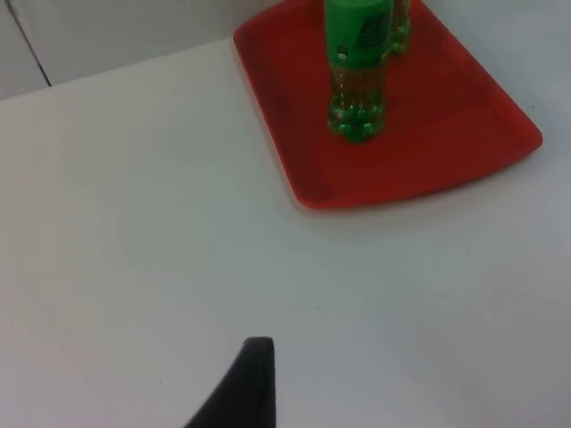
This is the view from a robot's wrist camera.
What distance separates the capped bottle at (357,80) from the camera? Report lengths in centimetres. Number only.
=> 52.9
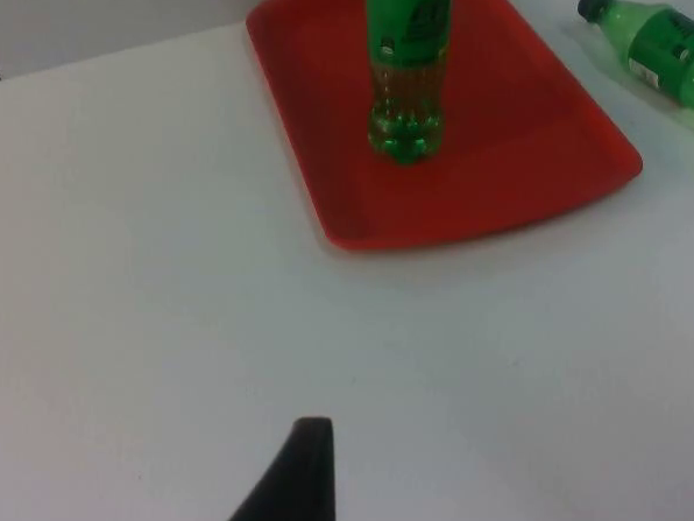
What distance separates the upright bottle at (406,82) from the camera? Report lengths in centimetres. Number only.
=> 53.0
